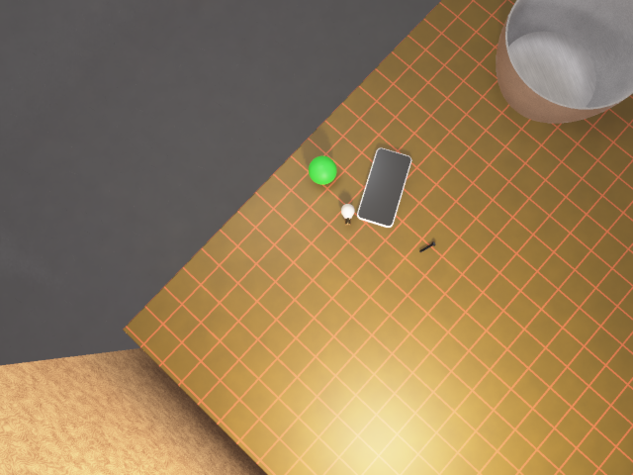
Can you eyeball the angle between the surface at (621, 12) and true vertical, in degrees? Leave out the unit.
6
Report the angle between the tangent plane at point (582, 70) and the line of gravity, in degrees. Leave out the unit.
90
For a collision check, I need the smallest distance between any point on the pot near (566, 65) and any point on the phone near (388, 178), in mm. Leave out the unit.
209
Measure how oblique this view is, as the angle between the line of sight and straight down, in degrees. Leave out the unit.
10
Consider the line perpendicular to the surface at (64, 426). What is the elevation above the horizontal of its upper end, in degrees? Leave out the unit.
0
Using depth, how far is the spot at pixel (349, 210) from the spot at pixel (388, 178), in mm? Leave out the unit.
101
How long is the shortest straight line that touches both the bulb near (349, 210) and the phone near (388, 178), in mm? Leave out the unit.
7
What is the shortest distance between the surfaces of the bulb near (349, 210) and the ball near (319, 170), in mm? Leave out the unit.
50
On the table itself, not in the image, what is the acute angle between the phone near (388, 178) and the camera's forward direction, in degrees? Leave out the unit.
21
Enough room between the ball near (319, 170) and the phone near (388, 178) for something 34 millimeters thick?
Yes
